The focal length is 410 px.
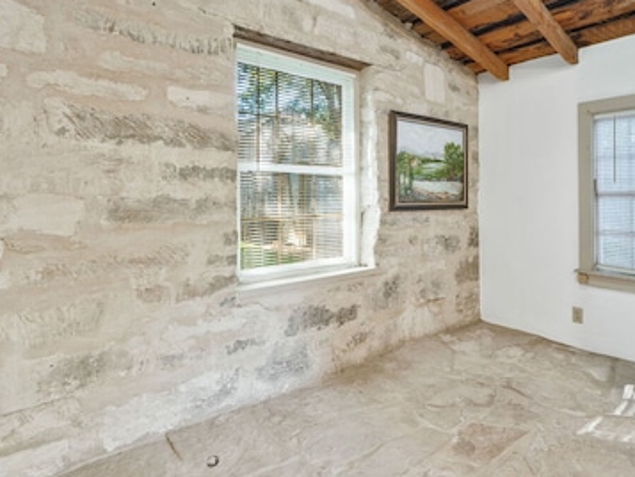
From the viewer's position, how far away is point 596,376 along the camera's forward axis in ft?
7.89

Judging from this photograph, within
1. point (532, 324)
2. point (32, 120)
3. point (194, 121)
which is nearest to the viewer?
point (32, 120)

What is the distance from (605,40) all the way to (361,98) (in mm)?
1731

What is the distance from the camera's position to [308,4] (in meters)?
2.34

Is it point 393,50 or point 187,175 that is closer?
point 187,175

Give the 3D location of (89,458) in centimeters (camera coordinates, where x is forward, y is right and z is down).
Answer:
(199, -91, 89)

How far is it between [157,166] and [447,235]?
7.10ft

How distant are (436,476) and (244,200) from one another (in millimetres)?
1607

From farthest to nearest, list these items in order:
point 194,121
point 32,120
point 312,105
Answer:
point 312,105 > point 194,121 > point 32,120

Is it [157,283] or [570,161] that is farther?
[570,161]

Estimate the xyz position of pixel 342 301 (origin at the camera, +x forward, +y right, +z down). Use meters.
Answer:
(2.65, 0.18, 0.38)

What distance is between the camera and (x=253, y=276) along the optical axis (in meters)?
2.44

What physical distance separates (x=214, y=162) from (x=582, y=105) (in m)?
2.50

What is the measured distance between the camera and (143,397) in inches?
81.5

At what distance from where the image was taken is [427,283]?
10.2 feet

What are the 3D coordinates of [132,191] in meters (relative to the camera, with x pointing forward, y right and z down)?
(1.95, -0.79, -0.23)

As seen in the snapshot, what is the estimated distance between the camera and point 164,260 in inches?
80.7

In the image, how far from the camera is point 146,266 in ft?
6.60

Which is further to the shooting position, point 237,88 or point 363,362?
point 363,362

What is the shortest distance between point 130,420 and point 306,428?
0.77m

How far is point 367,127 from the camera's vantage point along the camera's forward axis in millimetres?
2737

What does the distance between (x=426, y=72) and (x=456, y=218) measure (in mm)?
1181

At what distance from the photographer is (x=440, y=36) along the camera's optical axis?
9.45 ft
